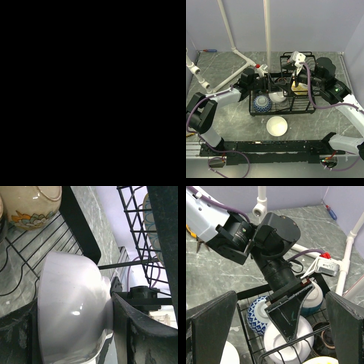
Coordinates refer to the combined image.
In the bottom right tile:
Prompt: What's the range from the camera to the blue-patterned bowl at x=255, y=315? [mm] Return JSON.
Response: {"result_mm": 442}

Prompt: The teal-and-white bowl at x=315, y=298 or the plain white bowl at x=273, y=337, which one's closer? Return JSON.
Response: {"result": "plain white bowl"}

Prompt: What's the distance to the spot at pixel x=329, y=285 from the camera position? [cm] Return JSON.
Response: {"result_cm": 59.3}

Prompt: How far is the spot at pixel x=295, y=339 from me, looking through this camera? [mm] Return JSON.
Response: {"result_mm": 301}

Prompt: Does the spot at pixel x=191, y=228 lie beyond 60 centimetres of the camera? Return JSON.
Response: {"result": false}

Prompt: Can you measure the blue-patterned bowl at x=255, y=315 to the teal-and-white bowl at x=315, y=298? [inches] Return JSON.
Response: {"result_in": 6.9}

